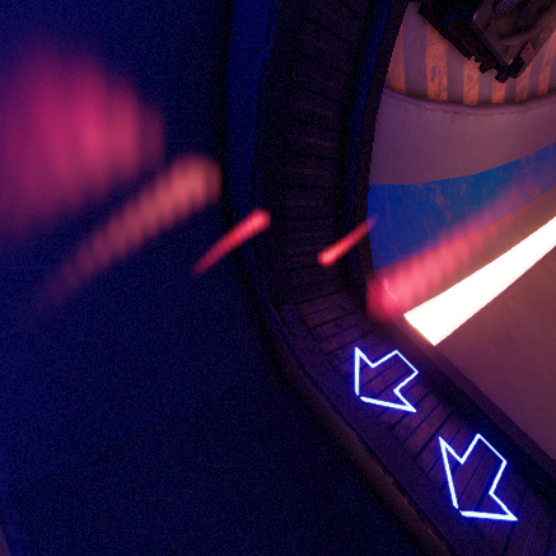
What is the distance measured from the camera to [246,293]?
463 centimetres

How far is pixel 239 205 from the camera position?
15.1 ft

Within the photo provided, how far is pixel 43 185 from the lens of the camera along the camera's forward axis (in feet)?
10.9

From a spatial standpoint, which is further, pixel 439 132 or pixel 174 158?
pixel 439 132

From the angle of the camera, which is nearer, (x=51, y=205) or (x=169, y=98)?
(x=51, y=205)

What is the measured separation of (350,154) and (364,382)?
127 inches

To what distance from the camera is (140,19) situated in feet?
12.0

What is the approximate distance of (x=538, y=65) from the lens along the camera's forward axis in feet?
40.3

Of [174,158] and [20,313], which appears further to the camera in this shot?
[174,158]

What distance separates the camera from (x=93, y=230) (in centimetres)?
356

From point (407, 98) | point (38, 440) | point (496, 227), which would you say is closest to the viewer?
point (38, 440)

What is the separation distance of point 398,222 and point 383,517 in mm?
5776

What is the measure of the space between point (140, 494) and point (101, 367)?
0.96 metres

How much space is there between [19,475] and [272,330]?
8.02 feet

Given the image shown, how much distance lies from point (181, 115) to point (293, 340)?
2649 millimetres

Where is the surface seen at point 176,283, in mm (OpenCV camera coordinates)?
(-985, 30, 4056)

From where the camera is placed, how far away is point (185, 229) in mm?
4254

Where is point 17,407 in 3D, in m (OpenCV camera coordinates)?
(-1.71, 0.84, 2.87)

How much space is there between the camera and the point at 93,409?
3180 mm

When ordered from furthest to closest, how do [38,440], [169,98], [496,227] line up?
[496,227], [169,98], [38,440]

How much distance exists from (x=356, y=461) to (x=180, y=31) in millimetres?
4574

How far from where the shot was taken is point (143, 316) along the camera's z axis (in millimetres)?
3701

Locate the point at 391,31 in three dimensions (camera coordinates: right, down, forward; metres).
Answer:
(1.61, -3.51, 5.40)
